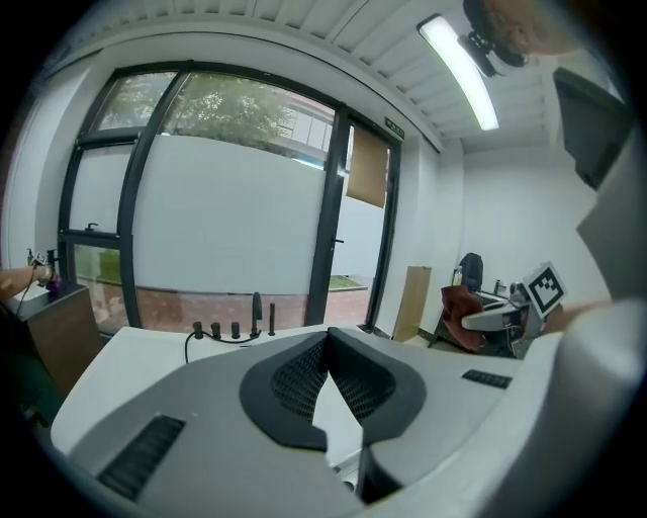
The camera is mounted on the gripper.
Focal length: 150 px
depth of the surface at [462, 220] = 5.0 feet.
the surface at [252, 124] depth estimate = 3.1 feet.
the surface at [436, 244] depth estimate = 5.9 feet.
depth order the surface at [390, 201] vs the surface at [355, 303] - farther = The surface at [355, 303].
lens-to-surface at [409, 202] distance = 5.2 feet.
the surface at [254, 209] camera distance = 3.5 feet.
